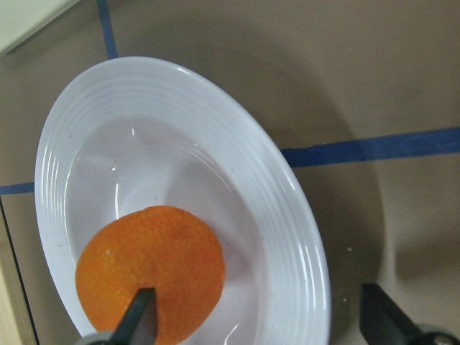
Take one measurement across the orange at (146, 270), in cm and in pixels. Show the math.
Real size ~ 7.1 cm
Edges: (81, 255), (222, 289)
Size in pixels = sqrt((222 - 81)**2 + (289 - 255)**2) = 145 px
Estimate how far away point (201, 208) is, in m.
0.19
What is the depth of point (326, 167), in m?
0.15
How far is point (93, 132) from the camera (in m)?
0.20
